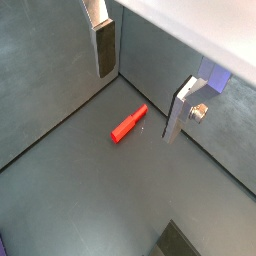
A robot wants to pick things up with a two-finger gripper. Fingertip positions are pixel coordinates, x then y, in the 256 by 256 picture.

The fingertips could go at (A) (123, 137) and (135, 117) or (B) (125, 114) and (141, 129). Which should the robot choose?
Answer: B

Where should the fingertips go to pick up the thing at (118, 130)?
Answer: [[123, 116], [135, 138]]

